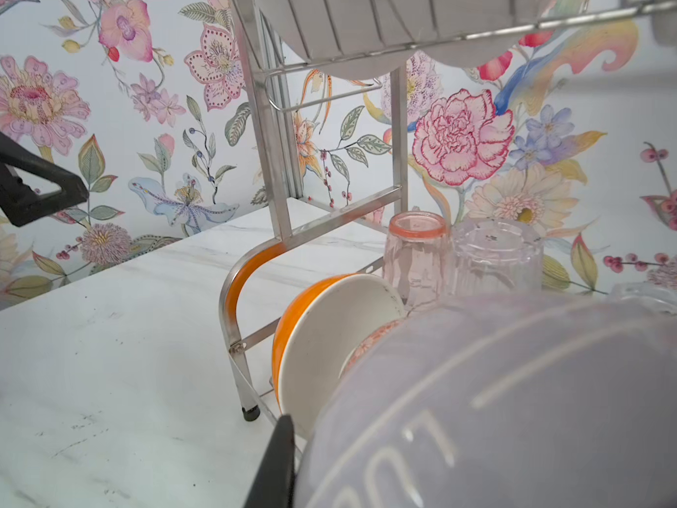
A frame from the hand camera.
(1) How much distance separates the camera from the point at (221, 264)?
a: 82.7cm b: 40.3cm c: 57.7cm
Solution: c
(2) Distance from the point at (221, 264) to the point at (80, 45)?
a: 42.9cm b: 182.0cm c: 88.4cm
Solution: a
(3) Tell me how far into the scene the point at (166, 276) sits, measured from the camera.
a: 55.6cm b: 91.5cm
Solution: a
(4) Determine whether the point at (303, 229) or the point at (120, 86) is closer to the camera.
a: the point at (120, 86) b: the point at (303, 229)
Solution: b
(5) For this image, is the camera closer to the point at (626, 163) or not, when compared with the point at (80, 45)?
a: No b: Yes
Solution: b
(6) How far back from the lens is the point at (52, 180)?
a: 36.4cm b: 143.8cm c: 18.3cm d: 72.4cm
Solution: c
